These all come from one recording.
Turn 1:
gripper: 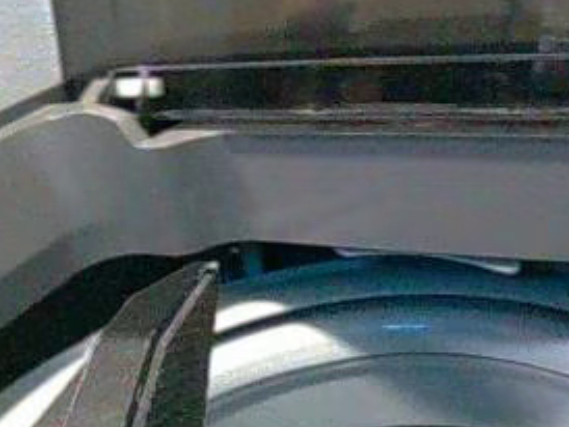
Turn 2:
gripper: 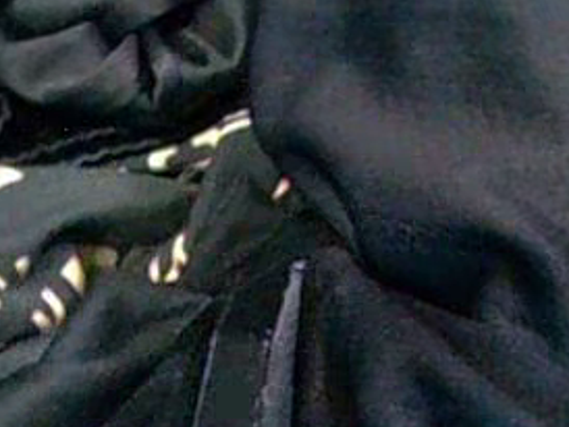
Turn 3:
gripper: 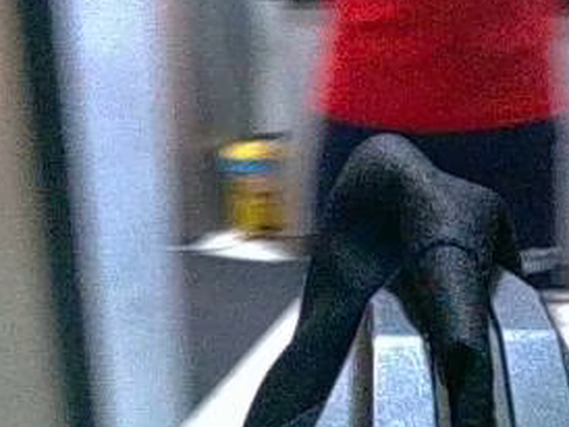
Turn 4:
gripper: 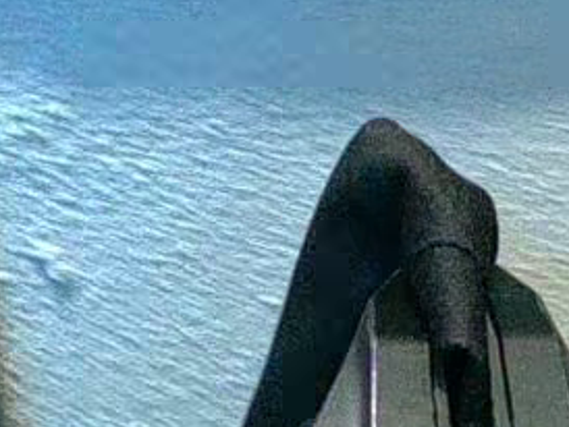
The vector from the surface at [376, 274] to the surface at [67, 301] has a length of 10 cm.
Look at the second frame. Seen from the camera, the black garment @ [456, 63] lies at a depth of 10 cm.
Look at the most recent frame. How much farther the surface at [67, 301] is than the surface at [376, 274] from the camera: 8 cm.
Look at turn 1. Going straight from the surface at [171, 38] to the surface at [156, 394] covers 42 cm.
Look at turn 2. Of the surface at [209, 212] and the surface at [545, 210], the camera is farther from the surface at [209, 212].
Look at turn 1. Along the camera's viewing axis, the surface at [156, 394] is 9 cm out.
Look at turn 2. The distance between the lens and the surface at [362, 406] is 9 cm.
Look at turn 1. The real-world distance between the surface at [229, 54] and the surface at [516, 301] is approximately 22 cm.
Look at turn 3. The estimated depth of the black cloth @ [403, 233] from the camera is 10 cm.
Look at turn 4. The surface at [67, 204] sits 19 cm from the camera.
